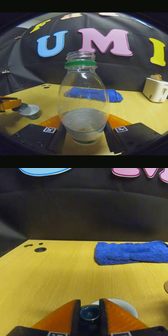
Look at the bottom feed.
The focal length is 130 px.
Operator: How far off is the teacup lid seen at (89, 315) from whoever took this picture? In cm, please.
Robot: 11.9 cm
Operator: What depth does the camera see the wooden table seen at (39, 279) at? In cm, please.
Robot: 32.6 cm
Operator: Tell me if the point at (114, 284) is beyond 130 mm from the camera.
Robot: yep
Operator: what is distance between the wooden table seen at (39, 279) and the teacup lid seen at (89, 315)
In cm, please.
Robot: 24.3 cm
